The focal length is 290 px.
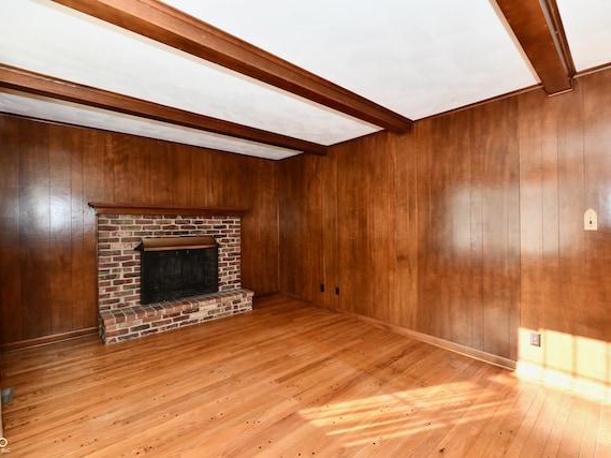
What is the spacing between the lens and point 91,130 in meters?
3.67

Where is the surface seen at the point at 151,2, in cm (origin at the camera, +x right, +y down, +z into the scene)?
(-79, -117, 156)

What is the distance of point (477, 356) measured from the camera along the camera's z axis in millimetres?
2778

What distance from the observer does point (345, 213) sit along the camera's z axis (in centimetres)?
413

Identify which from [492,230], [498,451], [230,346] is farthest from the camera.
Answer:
[230,346]

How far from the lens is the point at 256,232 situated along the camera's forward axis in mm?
5177

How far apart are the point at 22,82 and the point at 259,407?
118 inches

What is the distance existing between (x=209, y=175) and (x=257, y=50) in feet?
9.46

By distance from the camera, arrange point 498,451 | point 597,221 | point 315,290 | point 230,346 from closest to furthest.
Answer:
1. point 498,451
2. point 597,221
3. point 230,346
4. point 315,290

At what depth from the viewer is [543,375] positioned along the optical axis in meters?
2.37

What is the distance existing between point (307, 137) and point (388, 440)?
3.39m

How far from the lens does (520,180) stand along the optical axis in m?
2.50

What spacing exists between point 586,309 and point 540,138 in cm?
143

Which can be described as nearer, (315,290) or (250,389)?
(250,389)

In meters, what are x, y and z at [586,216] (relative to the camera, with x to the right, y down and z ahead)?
(2.20, -0.10, 2.16)

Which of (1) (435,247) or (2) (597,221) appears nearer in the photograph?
(2) (597,221)

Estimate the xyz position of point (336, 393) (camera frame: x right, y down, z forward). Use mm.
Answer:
(253, 1296, 2302)

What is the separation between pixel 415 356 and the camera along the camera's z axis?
287 cm

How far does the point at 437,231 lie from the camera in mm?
3082

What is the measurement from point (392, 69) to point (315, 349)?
2.70 metres

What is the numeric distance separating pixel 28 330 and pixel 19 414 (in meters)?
1.58

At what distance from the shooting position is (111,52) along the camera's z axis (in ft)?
6.69

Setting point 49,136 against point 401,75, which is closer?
point 401,75
